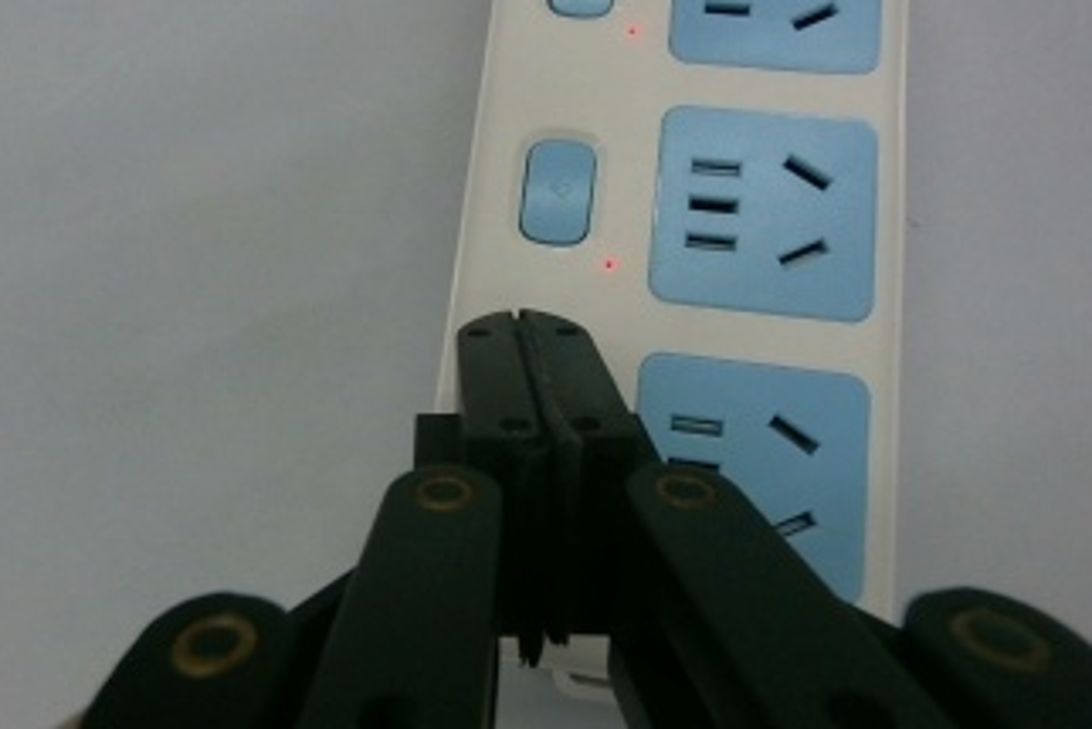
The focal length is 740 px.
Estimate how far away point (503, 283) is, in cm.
12.1
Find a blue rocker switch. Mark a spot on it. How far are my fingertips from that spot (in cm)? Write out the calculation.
Where the fingertips would meet: at (520, 371), depth ≈ 11.4 cm
Blue rocker switch: at (557, 191), depth ≈ 12.3 cm
Ahead = object depth − fingertip depth = 12.3 − 11.4 = 0.9 cm
Right of the fingertips ≈ 0.7 cm
Down from the fingertips ≈ -2.9 cm
Distance = √(ahead² + right² + down²) = √(0.9² + 0.7² + (-2.9)²) = 3.1 cm
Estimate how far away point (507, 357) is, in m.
0.09
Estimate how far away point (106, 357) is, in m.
0.16
